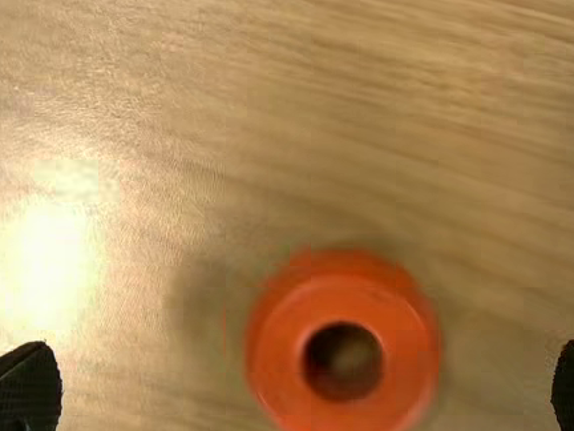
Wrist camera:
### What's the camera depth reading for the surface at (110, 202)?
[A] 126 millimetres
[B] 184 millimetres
[A]

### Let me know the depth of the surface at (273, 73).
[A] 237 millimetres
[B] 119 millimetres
[B]

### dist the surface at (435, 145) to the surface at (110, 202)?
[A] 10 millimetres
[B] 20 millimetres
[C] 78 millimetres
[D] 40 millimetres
[C]

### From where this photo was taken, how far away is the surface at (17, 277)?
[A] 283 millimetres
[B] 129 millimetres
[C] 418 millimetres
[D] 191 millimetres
[B]

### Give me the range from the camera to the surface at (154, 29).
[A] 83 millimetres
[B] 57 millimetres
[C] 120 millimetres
[C]

